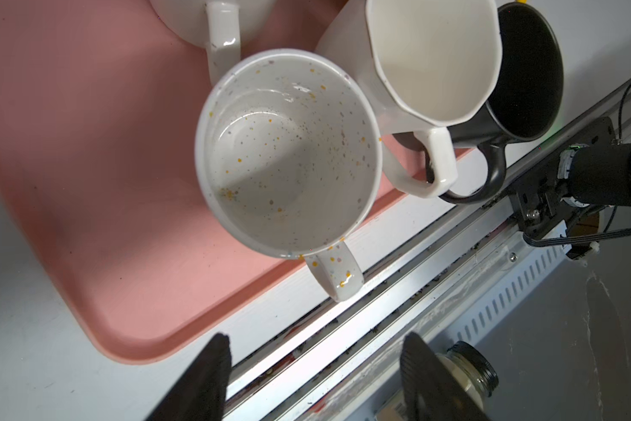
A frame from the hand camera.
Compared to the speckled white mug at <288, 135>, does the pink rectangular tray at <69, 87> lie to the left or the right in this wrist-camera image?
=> left
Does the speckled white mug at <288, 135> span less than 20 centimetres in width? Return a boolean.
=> True
